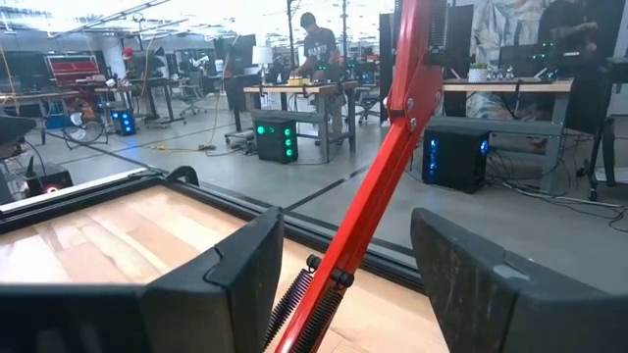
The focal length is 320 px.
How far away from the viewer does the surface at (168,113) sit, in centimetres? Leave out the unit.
527.5
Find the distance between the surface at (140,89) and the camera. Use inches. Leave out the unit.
192.7
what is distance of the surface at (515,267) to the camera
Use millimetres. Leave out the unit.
67
